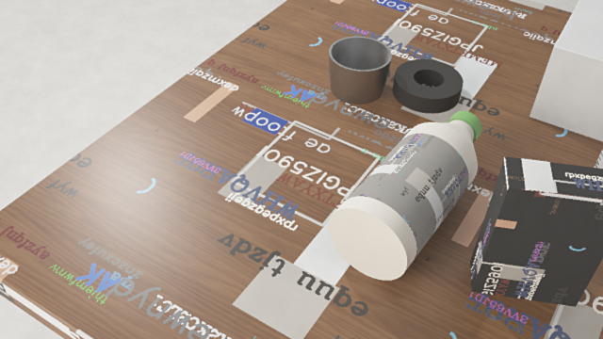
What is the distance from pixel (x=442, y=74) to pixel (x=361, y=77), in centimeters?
9.7cm
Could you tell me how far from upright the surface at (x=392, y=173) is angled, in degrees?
74°
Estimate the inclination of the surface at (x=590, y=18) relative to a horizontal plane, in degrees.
0°
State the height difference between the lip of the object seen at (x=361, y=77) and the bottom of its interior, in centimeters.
4.0cm
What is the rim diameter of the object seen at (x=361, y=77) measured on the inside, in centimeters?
6.0cm
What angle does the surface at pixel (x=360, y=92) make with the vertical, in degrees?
7°
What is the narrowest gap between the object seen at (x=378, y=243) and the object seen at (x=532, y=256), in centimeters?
3.0cm
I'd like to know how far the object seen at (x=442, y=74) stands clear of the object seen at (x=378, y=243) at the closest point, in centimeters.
5.3cm
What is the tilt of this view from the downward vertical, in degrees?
47°
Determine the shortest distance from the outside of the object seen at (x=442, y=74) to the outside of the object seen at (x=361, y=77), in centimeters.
0.8cm
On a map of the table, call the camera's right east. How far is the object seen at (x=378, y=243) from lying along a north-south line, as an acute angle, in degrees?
34°
